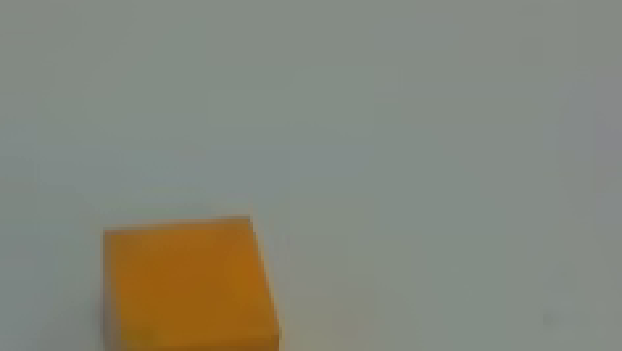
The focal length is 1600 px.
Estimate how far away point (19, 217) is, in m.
0.465
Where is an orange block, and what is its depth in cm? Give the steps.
Position in the image: (191, 310)
Edge pixels: (109, 335), (275, 317)
Apparent span = sqrt((275 - 109)^2 + (335 - 317)^2) = 167 px
True span ≈ 4.2 cm
Depth = focal length * true span / apparent span = 1600 * 4.2 / 167 = 40.2 cm
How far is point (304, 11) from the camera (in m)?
0.521
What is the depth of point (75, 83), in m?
0.498
